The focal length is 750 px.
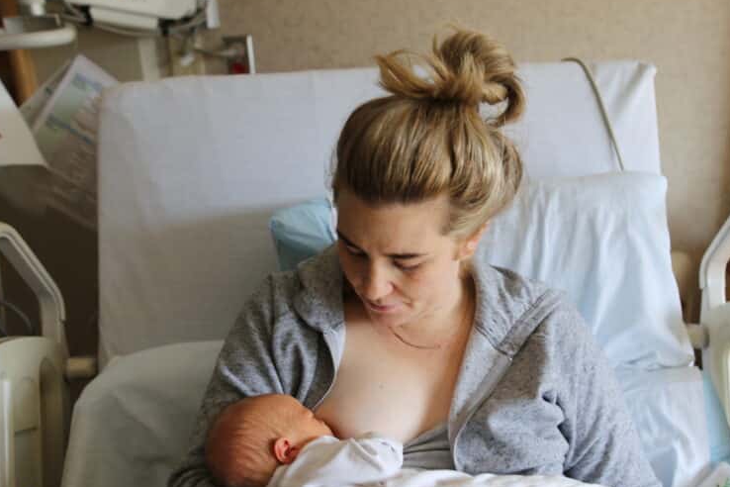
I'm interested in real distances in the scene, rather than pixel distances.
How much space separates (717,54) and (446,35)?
650 mm

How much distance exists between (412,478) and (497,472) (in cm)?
14

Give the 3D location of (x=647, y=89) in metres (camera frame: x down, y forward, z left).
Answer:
(-0.32, 1.53, -0.58)

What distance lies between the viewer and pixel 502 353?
1062 millimetres

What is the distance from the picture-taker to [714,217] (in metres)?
1.90

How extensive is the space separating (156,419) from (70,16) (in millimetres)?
959

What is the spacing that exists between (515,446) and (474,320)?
7.6 inches

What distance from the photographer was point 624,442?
1052 millimetres

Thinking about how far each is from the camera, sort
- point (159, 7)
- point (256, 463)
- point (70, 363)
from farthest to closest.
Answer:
point (159, 7), point (70, 363), point (256, 463)

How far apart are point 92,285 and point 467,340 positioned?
1.29m

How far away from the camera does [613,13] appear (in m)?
1.77

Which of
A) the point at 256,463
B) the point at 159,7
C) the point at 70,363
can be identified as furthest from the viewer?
the point at 159,7

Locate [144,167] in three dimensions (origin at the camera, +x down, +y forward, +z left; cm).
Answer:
(-14, 146, 42)

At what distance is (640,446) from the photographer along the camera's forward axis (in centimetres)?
118

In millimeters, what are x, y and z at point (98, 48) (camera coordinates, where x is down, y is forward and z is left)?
(-463, 1841, 637)

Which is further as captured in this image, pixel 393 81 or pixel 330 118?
pixel 330 118

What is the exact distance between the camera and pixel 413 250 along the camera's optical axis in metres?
0.95

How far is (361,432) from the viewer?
1052 millimetres

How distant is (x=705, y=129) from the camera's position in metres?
1.83

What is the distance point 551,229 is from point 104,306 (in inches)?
33.9

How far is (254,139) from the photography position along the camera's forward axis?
4.86 ft

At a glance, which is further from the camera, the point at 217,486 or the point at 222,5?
the point at 222,5

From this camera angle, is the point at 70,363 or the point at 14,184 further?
the point at 14,184
